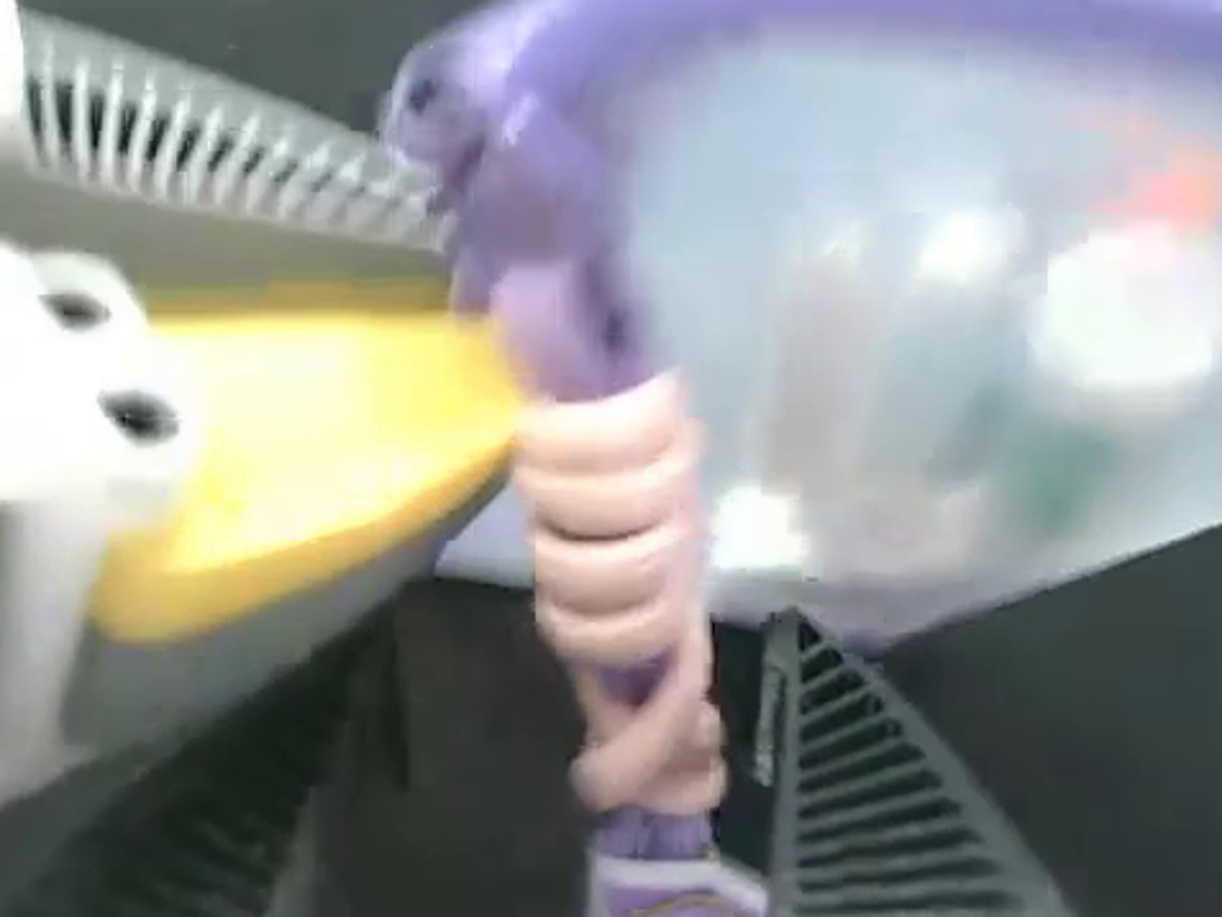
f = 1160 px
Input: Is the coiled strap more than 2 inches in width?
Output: Nope
